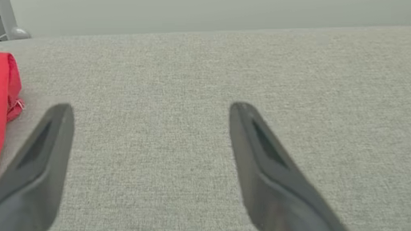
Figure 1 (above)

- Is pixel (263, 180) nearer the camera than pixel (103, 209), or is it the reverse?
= pixel (263, 180)
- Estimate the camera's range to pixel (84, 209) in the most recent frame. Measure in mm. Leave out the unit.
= 259
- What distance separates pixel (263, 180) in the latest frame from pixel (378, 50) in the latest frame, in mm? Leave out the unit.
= 383
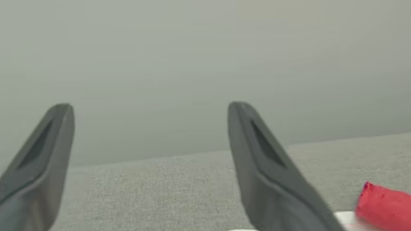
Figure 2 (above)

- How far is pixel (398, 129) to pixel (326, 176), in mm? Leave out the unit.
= 381
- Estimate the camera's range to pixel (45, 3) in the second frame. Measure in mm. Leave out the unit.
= 534
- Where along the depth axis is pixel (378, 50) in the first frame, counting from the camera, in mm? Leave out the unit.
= 425
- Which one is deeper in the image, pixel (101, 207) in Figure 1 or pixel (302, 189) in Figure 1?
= pixel (101, 207) in Figure 1
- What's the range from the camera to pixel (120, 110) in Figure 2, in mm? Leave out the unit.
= 641
